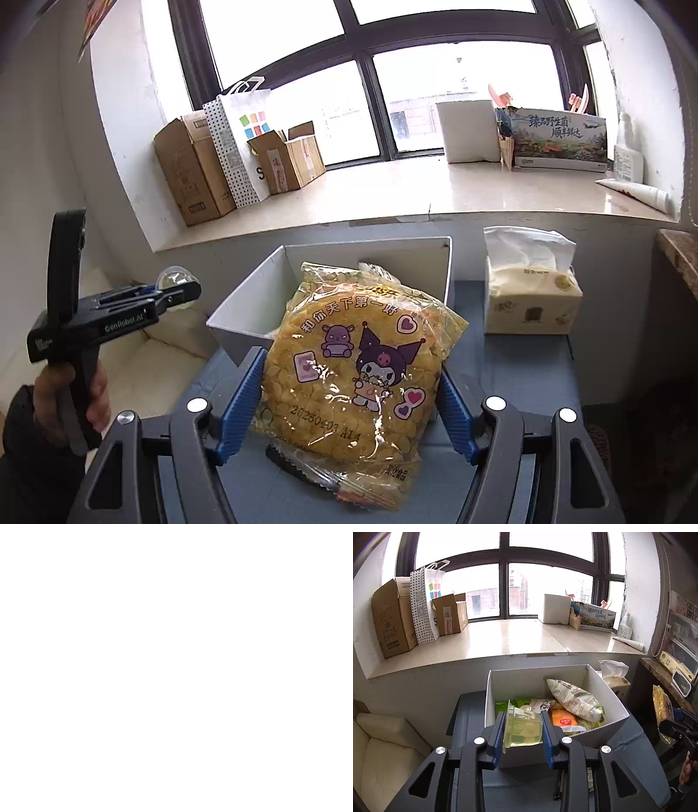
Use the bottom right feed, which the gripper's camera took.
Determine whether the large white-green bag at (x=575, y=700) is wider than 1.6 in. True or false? true
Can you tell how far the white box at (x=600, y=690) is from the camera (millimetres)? 311 mm
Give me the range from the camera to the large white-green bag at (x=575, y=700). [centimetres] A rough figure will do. 29 cm
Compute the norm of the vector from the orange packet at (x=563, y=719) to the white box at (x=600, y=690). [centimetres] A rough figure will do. 14 cm
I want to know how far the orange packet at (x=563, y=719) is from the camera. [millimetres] 284 mm
